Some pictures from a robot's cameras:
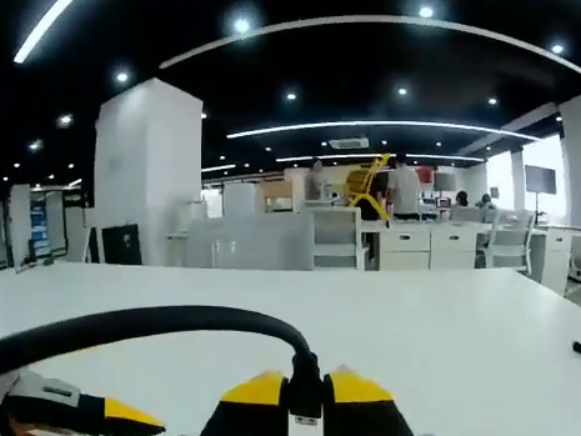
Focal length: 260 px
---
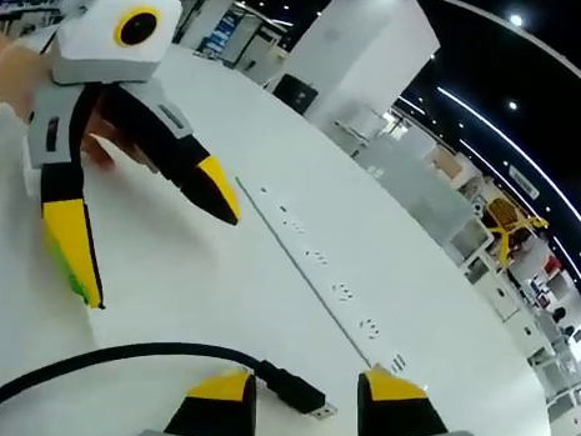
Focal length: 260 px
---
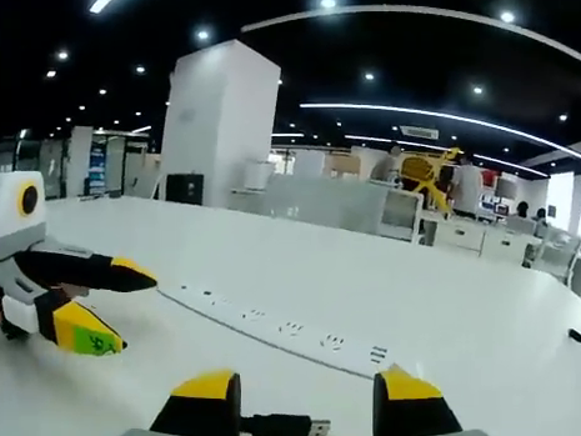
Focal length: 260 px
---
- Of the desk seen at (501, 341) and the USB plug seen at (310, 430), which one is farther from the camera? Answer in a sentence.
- The more distant is the desk.
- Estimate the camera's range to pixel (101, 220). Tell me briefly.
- 0.66 m.
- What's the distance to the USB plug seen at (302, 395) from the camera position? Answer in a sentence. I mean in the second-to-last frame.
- The USB plug seen at (302, 395) sits about 0.11 m away.
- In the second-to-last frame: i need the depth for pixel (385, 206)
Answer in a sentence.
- It's about 0.60 m away.
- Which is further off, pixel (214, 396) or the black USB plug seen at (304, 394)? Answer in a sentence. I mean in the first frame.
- I think pixel (214, 396).
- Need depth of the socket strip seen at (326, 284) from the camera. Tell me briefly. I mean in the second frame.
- Depth: 0.23 m.
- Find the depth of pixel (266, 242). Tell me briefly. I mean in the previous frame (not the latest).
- Depth: 0.24 m.
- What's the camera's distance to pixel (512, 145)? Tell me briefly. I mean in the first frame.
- Maybe 4.34 m.
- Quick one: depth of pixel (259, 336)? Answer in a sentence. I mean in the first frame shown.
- It's roughly 0.35 m from the lens.
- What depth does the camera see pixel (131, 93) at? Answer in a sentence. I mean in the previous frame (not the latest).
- It's roughly 0.14 m from the lens.
